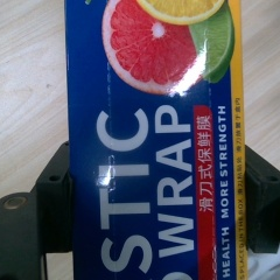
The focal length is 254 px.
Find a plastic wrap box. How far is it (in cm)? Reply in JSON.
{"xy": [153, 145], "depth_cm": 7.8}
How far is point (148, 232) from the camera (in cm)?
7.7
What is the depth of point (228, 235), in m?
0.078
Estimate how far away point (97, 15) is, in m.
0.079
